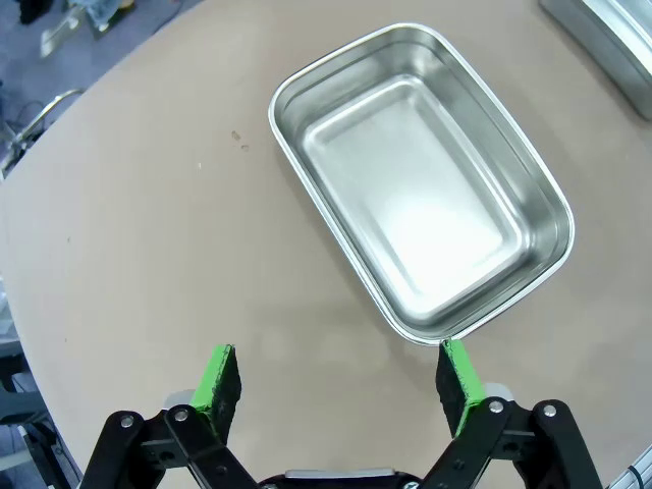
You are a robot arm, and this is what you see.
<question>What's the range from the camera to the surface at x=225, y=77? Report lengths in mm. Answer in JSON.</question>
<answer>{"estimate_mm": 281}</answer>
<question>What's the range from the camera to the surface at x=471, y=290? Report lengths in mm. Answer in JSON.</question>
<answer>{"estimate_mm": 231}</answer>
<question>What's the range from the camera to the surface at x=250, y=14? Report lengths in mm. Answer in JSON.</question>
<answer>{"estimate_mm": 287}</answer>
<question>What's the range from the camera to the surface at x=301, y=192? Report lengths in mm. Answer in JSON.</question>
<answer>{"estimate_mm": 261}</answer>
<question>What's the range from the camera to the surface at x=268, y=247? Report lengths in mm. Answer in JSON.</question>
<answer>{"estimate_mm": 259}</answer>
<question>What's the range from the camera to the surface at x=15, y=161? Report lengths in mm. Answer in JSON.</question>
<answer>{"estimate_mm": 1355}</answer>
